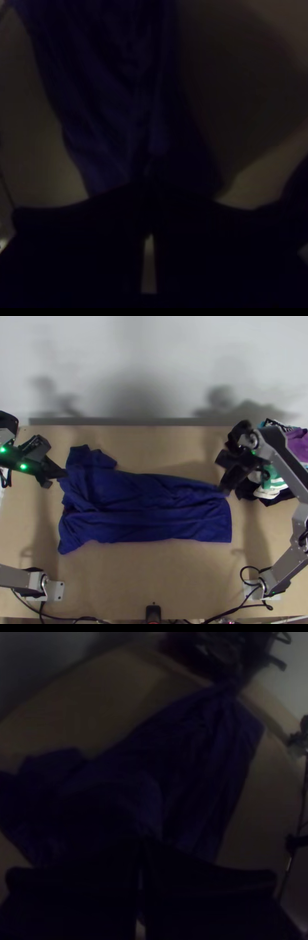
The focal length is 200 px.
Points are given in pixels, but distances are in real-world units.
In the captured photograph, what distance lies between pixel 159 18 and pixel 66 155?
0.752 ft

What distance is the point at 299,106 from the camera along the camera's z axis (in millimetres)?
178

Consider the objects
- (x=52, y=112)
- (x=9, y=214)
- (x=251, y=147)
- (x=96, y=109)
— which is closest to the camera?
(x=251, y=147)

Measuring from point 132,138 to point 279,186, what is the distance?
178 mm

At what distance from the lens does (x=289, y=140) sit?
0.187 meters

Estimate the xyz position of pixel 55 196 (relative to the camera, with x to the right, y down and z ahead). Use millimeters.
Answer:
(-166, 77, 298)

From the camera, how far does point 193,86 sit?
211mm

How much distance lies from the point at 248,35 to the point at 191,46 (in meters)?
0.073

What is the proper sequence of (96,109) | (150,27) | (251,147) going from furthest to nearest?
(96,109)
(251,147)
(150,27)

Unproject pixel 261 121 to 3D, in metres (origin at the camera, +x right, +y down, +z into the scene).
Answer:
(0.122, -0.034, 0.195)

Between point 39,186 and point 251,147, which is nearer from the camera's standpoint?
point 251,147

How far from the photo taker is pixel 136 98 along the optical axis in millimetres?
173

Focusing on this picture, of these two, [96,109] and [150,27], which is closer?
[150,27]

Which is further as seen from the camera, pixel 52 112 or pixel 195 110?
pixel 52 112

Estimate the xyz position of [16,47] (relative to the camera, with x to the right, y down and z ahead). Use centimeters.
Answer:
(-29.9, -21.8, 29.6)

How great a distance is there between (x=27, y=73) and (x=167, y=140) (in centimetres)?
31.0

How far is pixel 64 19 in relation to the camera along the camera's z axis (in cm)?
22.9

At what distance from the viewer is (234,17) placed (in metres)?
0.182

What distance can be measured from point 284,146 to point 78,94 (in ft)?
0.870

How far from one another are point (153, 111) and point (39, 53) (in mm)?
250

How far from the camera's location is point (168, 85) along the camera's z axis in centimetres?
17.5

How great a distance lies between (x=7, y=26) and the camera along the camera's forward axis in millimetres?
306

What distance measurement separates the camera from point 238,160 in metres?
0.208
